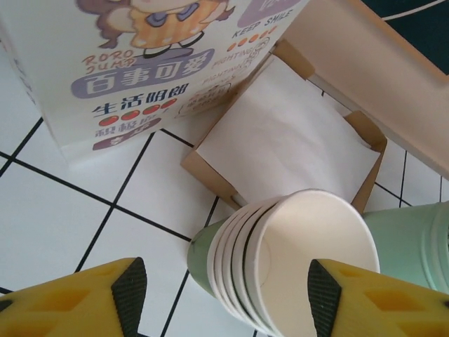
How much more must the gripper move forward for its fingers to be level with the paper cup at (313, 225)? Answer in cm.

8.7 centimetres

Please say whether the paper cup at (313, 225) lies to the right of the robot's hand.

yep

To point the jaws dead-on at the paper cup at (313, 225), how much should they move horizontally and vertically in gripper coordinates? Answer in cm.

6.1 centimetres to the right, then 4.8 centimetres down

